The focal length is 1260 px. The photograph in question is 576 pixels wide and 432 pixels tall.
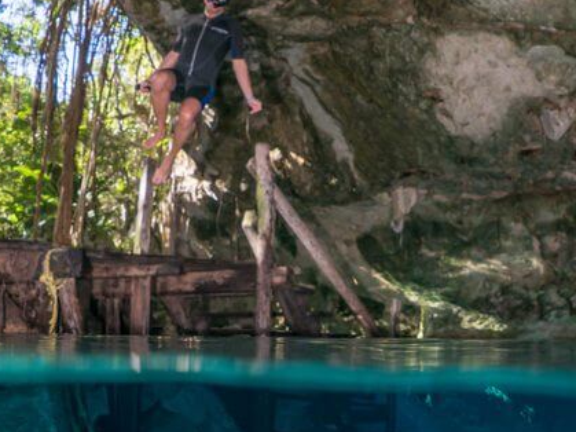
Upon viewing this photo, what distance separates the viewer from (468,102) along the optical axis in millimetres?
15158

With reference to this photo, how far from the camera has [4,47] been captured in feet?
80.6

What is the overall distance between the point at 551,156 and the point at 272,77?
142 inches

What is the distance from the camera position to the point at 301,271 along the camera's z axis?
55.3 ft

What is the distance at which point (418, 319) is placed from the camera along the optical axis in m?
15.9

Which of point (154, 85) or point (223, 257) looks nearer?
point (154, 85)

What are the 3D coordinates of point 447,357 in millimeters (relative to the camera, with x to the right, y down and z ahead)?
(1307, 1155, 10280)

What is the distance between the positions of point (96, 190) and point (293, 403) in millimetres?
13932

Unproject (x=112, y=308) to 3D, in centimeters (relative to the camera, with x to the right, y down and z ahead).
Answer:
(-188, 100, 1361)

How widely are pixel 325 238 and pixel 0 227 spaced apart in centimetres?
905

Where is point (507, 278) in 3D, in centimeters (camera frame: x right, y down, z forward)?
(286, 81, 1631)

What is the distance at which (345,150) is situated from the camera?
16.3 m

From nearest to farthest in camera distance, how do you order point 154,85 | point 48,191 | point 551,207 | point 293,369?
point 293,369 < point 154,85 < point 551,207 < point 48,191

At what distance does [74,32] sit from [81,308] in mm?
4892

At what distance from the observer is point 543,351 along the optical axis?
11.2m

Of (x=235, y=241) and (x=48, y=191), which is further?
(x=48, y=191)

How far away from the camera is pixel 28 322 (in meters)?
13.5

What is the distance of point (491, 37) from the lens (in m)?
14.6

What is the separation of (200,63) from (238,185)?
168 inches

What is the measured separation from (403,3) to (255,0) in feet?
5.56

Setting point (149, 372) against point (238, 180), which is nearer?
point (149, 372)

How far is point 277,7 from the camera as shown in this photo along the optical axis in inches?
575

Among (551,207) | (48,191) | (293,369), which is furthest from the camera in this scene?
(48,191)
